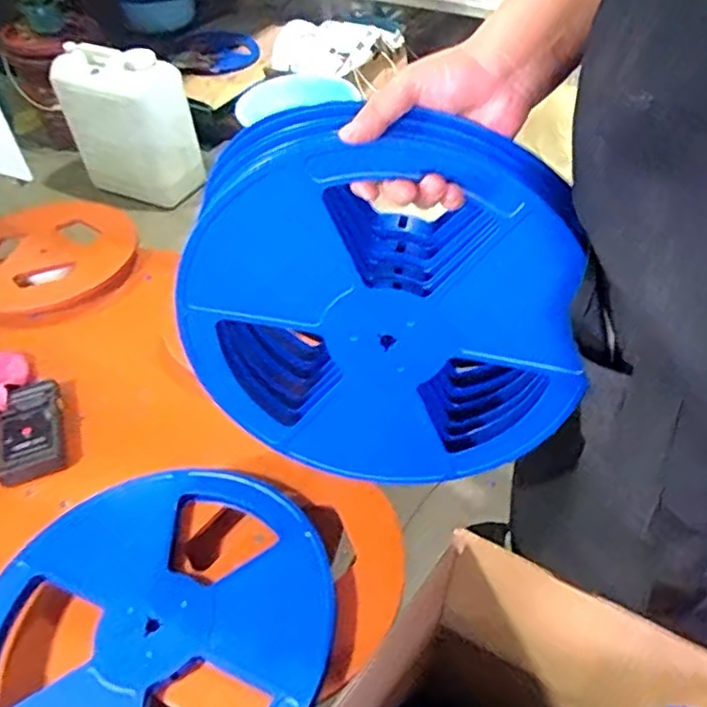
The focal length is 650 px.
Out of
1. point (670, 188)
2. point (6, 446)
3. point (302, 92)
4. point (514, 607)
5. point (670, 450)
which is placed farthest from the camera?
point (302, 92)

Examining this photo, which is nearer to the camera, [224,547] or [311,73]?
[224,547]

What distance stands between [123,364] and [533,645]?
0.61 meters

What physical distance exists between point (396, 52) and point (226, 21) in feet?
2.19

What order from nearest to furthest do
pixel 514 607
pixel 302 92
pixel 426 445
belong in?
1. pixel 426 445
2. pixel 514 607
3. pixel 302 92

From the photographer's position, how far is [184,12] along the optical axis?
2.28 metres

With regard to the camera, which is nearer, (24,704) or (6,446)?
(24,704)

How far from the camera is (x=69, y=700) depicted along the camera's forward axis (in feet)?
1.93

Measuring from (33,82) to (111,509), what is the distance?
1.76 m

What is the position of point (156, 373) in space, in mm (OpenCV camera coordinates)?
(-255, 24, 893)

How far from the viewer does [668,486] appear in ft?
1.32

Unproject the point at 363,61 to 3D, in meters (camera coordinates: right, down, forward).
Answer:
(0.035, -0.894, 1.944)

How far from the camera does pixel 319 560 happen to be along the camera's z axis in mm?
651

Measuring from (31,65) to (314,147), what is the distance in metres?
1.97

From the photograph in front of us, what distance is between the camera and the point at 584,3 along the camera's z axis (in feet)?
1.24

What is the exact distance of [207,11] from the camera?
2295 millimetres

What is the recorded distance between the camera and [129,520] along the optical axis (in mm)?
702

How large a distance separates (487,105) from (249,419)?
0.33m

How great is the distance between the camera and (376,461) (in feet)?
1.97

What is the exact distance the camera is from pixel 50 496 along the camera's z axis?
2.605 ft

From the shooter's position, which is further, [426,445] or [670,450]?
[426,445]

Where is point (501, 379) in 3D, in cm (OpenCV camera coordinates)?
(13.9, 2.4, 59.1)

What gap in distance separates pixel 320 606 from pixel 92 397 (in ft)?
1.38
